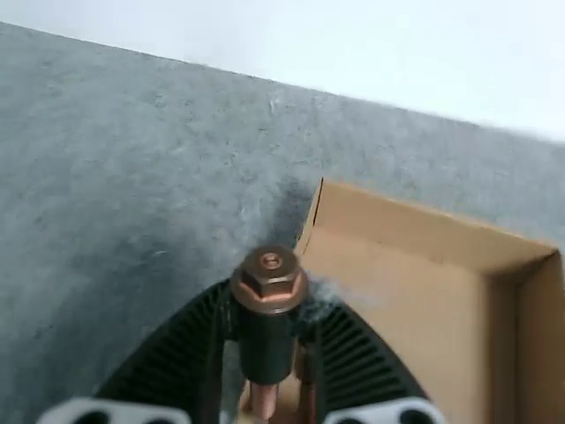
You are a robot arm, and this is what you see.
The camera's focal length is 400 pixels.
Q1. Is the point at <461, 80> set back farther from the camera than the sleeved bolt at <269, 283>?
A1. yes

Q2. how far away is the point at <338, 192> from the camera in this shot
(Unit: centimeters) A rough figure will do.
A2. 26 cm

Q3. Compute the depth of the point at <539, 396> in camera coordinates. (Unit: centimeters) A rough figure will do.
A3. 22 cm

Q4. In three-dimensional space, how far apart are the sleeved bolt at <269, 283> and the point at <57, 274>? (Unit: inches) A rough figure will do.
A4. 9 in

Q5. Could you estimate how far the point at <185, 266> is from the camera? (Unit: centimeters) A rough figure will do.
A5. 27 cm

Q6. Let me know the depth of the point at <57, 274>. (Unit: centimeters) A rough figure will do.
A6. 26 cm

